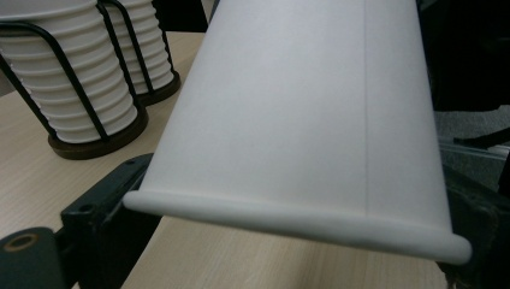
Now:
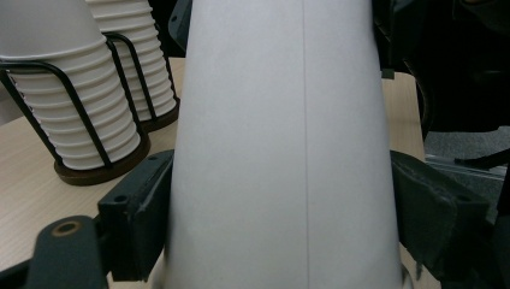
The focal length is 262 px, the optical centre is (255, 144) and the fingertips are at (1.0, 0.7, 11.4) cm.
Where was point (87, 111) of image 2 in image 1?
[79, 80]
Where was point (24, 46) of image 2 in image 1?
[6, 4]
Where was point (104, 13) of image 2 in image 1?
out of view
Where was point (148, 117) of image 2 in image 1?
[145, 90]
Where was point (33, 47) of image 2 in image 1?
[17, 6]
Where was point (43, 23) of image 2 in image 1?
out of view
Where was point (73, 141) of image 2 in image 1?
[67, 112]
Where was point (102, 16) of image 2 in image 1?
out of view
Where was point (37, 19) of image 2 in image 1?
out of view
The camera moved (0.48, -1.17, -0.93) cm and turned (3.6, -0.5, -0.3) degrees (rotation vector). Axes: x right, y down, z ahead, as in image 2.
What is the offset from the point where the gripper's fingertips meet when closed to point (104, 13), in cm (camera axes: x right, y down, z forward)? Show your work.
In image 1: out of view, so can't triangulate
Estimated depth ≈ 26.1 cm
Right of the camera ≈ -15.2 cm
Down from the camera ≈ -13.2 cm
Offset = (right, down, depth) − fingertips = (-15.2, -13.2, 26.1) − (1.0, 0.7, 11.4) = (-16.2, -13.9, 14.7) cm
Would the fingertips close on that exact spot? no
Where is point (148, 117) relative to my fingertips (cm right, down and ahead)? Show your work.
In image 1: (145, 90)
Lens distortion: small
Corrected for the turn = (145, 90) rotated by (-3.6, 0.5, 0.3) degrees = (149, 107)
Parallax in y = 107 − 117 = -10 px
Pixels from centre = 107 − 144 = -37 px
Depth = (focal length × move down − pixels from centre × move ahead) ÷ parallax = (262 × (-1.17) − (-37) × (-0.93)) ÷ (-10) = (-306.54 − 34.41) ÷ (-10) = -340.95 ÷ (-10) = 34.1 cm
Right of the camera = (x − centre x) × depth ÷ focal length = (148 − 255) × 34.1 ÷ 262 = -13.9 cm
Down from the camera = (y − centre y) × depth ÷ focal length = (117 − 144) × 34.1 ÷ 262 = -3.5 cm
Offset = (right, down, depth) − fingertips = (-13.9, -3.5, 34.1) − (1.0, 0.7, 11.4) = (-14.9, -4.2, 22.7) cm
Would the fingertips close on that exact spot? no
